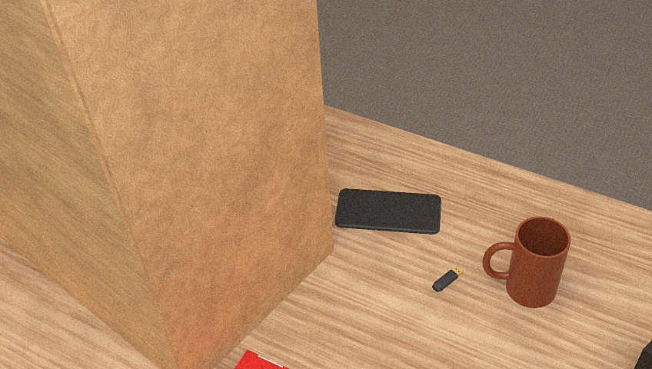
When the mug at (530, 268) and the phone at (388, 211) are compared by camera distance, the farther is the phone.
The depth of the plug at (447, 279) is 104.6 cm.
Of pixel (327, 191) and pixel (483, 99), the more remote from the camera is pixel (483, 99).
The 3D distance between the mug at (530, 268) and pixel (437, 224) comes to 18.3 cm.
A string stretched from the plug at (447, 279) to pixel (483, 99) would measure 149.3 cm.
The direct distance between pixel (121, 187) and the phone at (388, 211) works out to 52.3 cm.
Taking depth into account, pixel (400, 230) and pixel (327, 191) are 16.2 cm apart.
